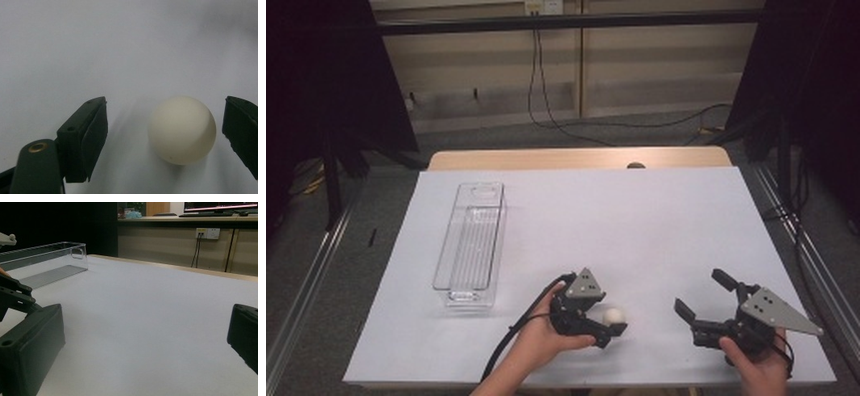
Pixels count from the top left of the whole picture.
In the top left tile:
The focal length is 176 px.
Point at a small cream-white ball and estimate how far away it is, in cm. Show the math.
Pixel: (182, 130)
Endpoints: (163, 102), (200, 158)
Apparent size = √((200 - 163)² + (158 - 102)²) = 67 px
Real size ≈ 3.8 cm
Depth = focal length · real size / apparent size = 176 · 3.8 / 67 = 10.0 cm
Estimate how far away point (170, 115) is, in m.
0.098
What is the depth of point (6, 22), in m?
0.163
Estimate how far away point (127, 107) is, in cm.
13.4
